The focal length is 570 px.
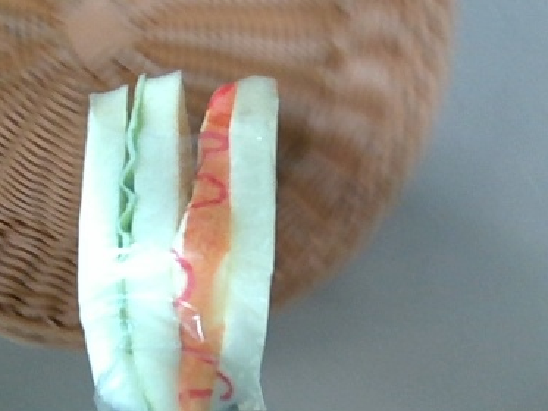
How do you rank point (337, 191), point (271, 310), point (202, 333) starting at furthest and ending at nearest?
point (271, 310) → point (337, 191) → point (202, 333)

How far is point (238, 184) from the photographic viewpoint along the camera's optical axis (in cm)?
14.8

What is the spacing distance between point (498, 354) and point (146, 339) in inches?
9.35

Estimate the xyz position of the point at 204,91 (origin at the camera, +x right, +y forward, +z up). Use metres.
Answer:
(-0.033, 0.267, 0.054)

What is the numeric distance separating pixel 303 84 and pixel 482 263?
5.04 inches

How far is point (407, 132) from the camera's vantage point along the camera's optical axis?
22.9 centimetres

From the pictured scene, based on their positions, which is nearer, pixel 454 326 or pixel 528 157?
pixel 528 157

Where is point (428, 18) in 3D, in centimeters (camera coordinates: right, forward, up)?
(5.7, 21.7, 7.0)

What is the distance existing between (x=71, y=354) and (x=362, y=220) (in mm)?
195

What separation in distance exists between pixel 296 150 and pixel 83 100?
4.19 inches

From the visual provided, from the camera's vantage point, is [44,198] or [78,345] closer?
[78,345]

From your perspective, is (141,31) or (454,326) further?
(454,326)

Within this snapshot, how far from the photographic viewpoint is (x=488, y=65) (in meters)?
0.267

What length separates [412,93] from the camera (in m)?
0.225

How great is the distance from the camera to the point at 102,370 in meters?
0.127

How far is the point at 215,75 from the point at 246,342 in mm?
165

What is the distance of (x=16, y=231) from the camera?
0.287 metres

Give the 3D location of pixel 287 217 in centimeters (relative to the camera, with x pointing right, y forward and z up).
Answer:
(0.6, 26.4, -0.6)

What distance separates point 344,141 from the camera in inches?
9.88

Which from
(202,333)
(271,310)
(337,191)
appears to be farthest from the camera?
(271,310)

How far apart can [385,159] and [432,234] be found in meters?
0.076

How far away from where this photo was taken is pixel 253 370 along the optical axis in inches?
5.14

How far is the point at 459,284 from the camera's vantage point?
29.9 centimetres
